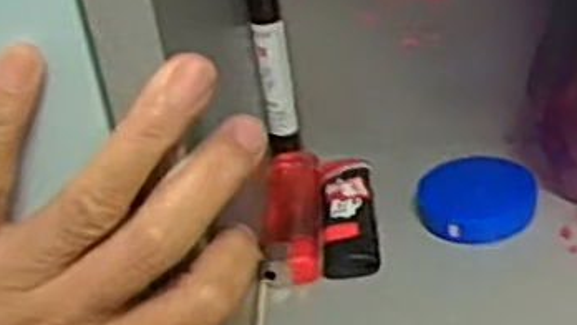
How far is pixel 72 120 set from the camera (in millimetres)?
332

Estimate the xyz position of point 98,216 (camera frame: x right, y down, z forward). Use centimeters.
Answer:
(-5.3, 1.5, 30.8)

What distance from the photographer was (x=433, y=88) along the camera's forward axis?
18.94 inches

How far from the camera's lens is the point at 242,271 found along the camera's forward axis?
33.8 cm

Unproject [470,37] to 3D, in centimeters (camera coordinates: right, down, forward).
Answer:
(8.2, -5.7, 48.2)

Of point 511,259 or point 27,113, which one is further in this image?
point 511,259

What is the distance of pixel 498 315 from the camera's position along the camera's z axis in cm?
41.7

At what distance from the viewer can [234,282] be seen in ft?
1.098

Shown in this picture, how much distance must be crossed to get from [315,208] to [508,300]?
0.091 meters

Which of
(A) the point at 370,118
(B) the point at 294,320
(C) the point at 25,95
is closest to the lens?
(C) the point at 25,95

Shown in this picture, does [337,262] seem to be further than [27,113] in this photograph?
Yes

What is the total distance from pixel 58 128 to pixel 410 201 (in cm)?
18.1

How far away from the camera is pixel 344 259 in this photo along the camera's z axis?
43.0cm

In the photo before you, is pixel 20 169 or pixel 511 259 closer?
pixel 20 169

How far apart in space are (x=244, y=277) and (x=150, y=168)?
2.04 inches

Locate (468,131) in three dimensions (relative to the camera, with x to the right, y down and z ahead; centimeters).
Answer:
(8.4, -1.4, 49.8)

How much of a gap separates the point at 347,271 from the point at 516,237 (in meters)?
0.071

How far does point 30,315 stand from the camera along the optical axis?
1.044 ft

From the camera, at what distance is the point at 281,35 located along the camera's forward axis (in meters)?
0.475

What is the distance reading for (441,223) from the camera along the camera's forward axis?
1.434ft

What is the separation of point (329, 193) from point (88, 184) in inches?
6.39

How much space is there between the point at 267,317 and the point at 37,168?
12.5 cm

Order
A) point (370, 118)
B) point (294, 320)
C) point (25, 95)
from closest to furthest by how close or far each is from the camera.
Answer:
point (25, 95) → point (294, 320) → point (370, 118)
